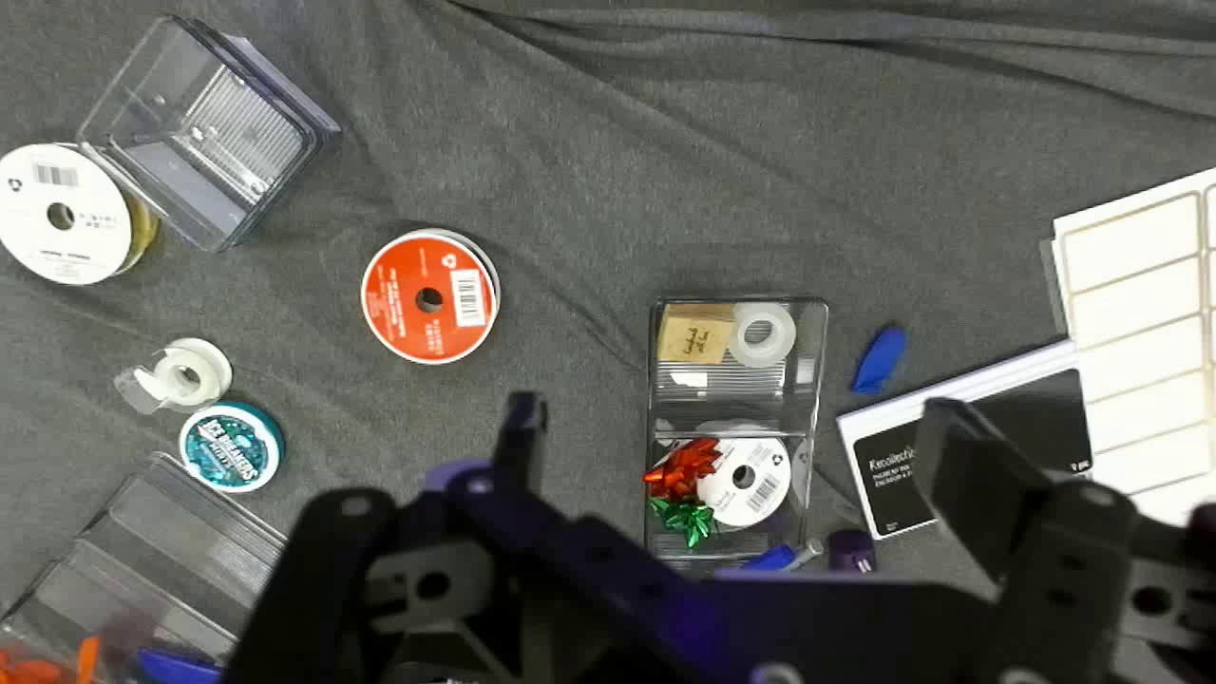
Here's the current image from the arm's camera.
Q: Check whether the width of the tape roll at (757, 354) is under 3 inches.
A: yes
